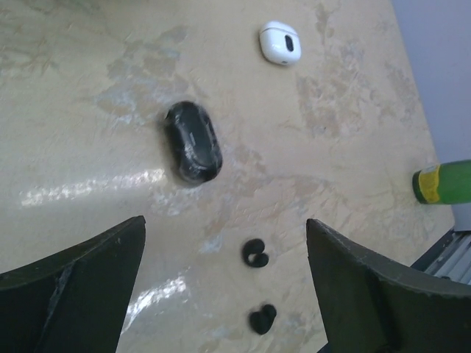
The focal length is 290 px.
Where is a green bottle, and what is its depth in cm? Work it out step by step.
Location: (444, 184)
Endpoints: (441, 164), (441, 204)
Apparent size = 204 − 164 = 40 px
True size ≈ 6.4 cm
Distance = focal length × true size / apparent size = 290 × 6.4 / 40 = 46.4 cm
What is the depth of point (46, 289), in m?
0.073
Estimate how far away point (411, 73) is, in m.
0.587
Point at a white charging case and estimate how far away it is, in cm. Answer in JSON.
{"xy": [280, 43], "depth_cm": 30.8}
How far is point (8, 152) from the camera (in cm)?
17.0
